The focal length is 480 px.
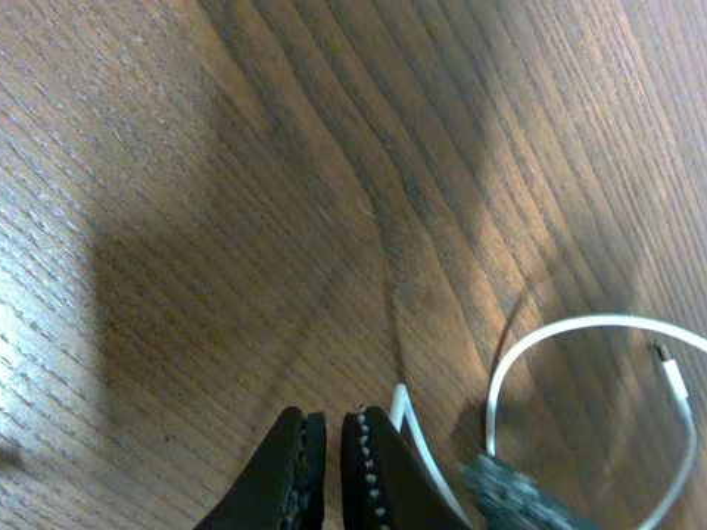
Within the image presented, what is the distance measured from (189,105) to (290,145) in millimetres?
28

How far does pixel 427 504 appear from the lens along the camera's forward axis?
6.0cm

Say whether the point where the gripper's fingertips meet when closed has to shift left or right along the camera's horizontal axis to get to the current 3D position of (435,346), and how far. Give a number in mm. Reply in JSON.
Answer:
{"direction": "right", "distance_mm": 32}

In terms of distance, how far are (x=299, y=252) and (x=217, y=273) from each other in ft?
0.079

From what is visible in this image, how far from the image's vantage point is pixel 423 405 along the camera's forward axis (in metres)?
0.166

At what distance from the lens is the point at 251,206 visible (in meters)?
0.128

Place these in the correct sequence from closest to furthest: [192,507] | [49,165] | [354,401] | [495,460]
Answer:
[49,165]
[192,507]
[354,401]
[495,460]

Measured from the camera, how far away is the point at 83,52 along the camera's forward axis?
0.104 meters

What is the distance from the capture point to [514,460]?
7.60 inches

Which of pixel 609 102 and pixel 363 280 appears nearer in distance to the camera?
pixel 363 280

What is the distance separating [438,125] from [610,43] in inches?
3.41

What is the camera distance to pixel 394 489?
0.064 meters

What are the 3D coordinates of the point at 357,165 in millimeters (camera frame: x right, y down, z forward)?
(1, -29, 141)

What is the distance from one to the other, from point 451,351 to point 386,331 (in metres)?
0.029

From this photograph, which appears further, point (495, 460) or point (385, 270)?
point (495, 460)

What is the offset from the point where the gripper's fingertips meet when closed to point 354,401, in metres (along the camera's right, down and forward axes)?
(0.005, 0.010, 0.058)

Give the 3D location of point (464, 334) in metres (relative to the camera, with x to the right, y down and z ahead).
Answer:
(0.039, 0.025, 0.170)

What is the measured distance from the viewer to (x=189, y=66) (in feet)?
0.378

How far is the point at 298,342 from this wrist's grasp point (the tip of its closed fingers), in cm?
4.8

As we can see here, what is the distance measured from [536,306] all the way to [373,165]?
3.52 inches

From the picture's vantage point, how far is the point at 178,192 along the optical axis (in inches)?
4.66

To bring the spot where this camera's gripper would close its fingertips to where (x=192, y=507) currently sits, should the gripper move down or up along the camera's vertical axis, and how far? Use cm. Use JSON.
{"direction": "down", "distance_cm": 3.4}

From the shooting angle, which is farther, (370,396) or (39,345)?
(370,396)

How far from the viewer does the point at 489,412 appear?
18.2 cm

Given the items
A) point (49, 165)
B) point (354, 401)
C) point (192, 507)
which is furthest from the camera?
point (354, 401)

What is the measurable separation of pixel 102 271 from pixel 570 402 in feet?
0.610

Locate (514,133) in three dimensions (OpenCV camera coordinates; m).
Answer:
(0.056, -0.046, 0.167)
